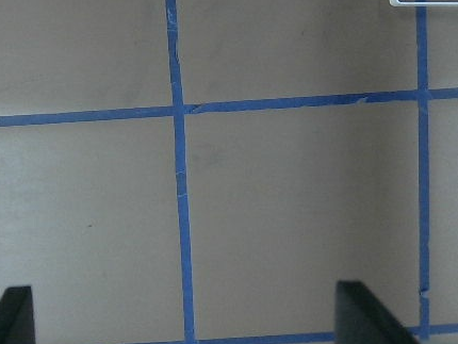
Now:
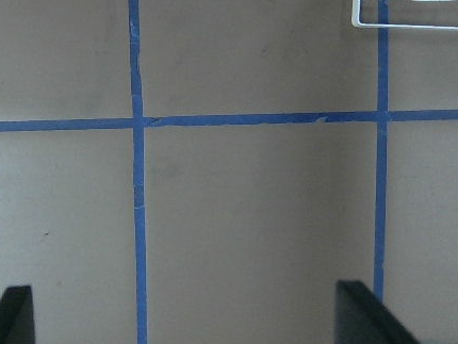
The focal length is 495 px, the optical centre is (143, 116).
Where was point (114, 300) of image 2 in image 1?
[160, 290]
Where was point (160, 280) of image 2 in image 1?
[205, 268]
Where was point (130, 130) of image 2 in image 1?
[170, 118]
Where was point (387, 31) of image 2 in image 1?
[425, 9]
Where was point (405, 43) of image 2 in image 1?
[443, 20]
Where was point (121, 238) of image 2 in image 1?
[165, 226]
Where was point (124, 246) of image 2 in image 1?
[168, 235]
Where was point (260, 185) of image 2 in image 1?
[303, 169]
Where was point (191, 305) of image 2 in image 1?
[237, 291]
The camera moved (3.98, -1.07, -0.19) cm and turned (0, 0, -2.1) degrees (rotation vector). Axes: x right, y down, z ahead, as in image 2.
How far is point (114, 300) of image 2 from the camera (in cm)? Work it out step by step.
In image 1: (160, 290)
Lens distortion: small
Without the rotation = (160, 290) rotated by (0, 0, 2.1) degrees = (154, 291)
Disparity in x = 154 − 114 = 40 px
Pixels from centre = 154 − 143 = 11 px
Depth = (focal length × move right − pixels from centre × move ahead) ÷ disparity = (495 × 3.98 − 11 × (-0.19)) ÷ 40 = (1970.1 − (-2.09)) ÷ 40 = 1972.19 ÷ 40 = 49.3 cm
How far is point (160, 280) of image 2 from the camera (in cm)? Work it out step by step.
In image 1: (205, 268)
Lens distortion: small
Without the rotation = (205, 268) rotated by (0, 0, 2.1) degrees = (199, 270)
Disparity in x = 199 − 160 = 39 px
Pixels from centre = 199 − 143 = 56 px
Depth = (focal length × move right − pixels from centre × move ahead) ÷ disparity = (495 × 3.98 − 56 × (-0.19)) ÷ 39 = (1970.1 − (-10.64)) ÷ 39 = 1980.74 ÷ 39 = 50.8 cm
